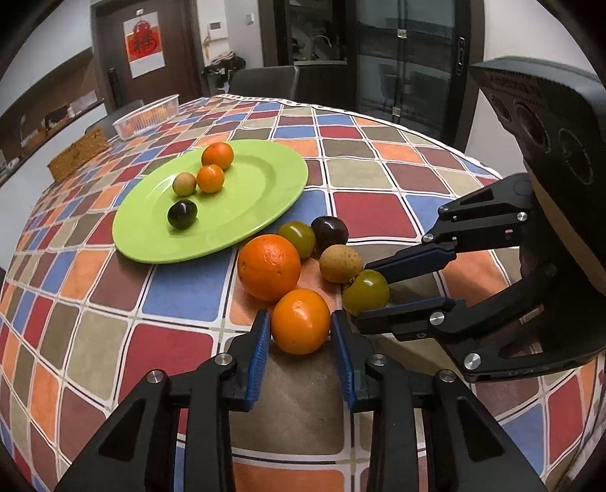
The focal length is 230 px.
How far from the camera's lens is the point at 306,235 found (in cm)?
15.7

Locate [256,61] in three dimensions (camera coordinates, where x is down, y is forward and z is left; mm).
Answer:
(-1627, 1400, 365)

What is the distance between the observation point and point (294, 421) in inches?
3.91

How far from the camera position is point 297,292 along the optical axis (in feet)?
0.40

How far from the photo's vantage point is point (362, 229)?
0.19 meters

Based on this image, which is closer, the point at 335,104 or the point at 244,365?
the point at 244,365

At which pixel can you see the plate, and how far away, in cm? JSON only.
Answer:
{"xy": [265, 197], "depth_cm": 20.5}

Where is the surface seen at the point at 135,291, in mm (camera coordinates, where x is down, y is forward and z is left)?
(28, 155, 136)

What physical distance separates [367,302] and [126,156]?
59.9 cm

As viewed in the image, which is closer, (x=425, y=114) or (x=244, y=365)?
(x=244, y=365)

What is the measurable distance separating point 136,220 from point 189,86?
7.803 ft

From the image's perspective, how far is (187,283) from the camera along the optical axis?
0.16 metres

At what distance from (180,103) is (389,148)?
7.691 ft

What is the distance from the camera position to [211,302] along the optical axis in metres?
0.15

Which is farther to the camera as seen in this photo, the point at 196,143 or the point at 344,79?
the point at 344,79

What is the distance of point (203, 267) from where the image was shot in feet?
0.55

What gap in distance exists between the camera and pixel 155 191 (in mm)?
237

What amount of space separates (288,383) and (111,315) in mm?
152
